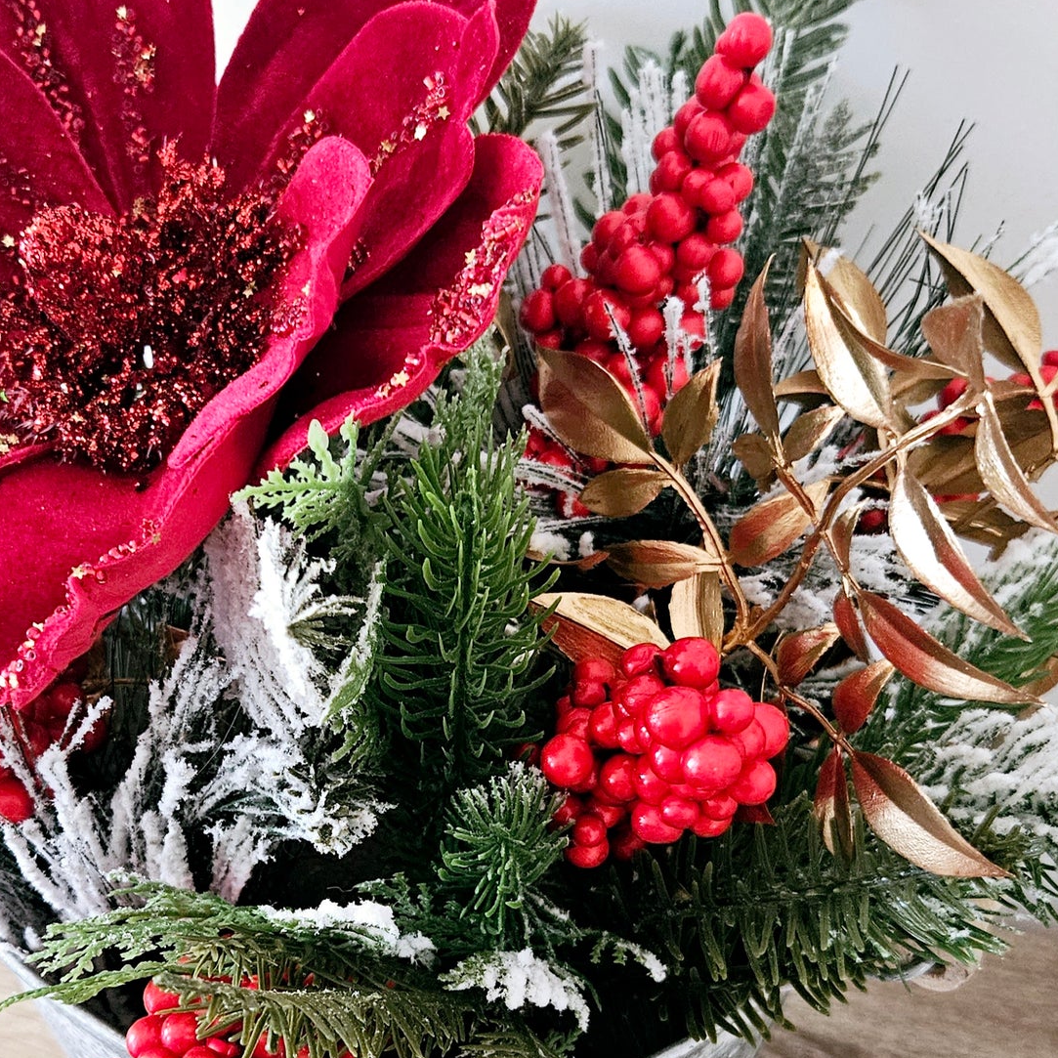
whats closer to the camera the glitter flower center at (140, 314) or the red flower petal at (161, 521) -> The red flower petal.
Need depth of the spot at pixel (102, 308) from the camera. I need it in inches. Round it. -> 15 in.
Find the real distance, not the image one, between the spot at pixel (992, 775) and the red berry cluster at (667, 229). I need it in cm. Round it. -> 11 cm.
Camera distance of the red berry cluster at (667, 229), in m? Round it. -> 0.39 m.
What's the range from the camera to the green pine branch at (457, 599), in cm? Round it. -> 35 cm.
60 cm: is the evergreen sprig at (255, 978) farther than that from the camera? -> No.
